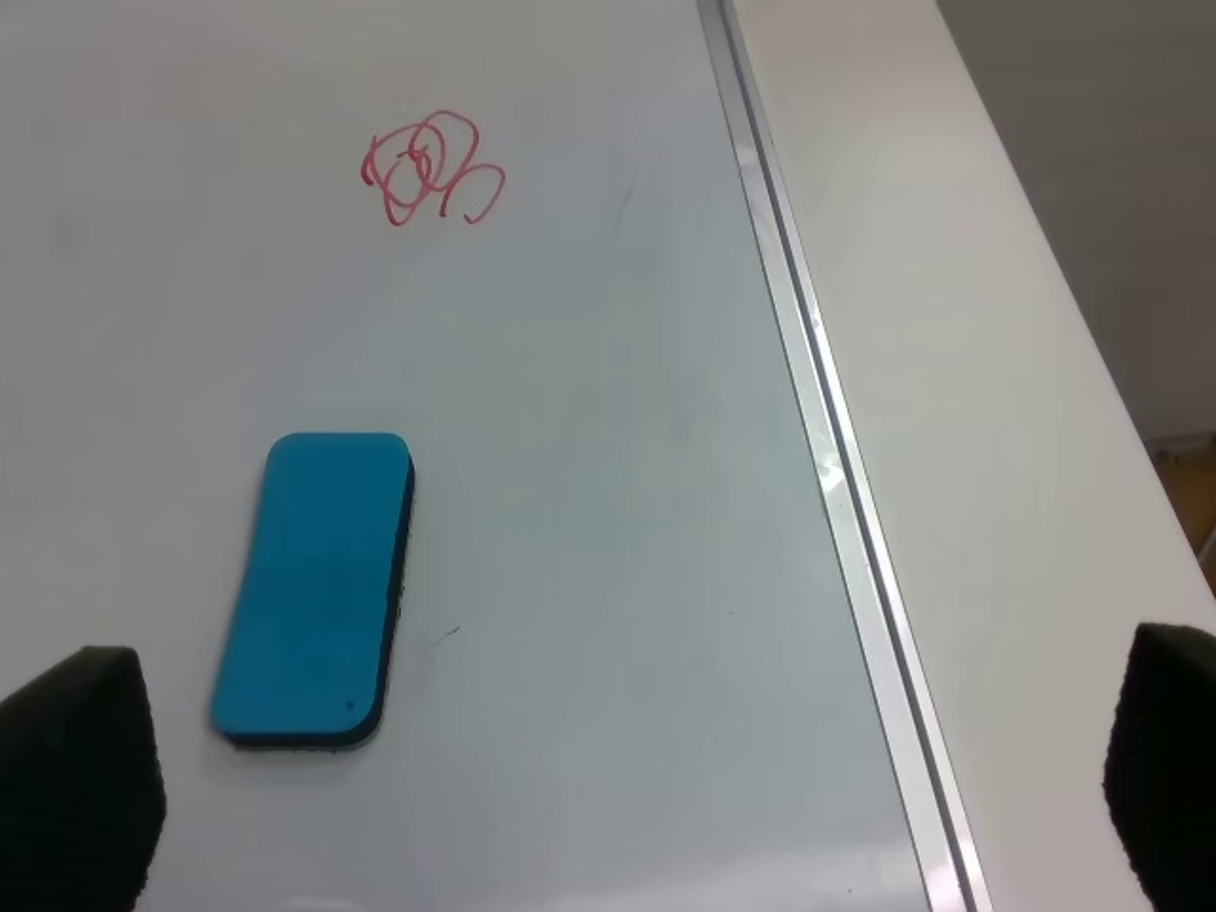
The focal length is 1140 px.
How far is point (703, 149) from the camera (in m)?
0.575
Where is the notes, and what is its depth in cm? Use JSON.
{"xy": [432, 171], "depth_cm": 57.2}
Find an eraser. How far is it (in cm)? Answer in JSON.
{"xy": [318, 586], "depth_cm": 40.7}
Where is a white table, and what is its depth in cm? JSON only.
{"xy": [987, 379], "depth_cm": 47.8}
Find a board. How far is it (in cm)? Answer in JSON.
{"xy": [629, 475], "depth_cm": 45.3}
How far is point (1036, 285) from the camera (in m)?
0.510
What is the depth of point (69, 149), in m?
0.592
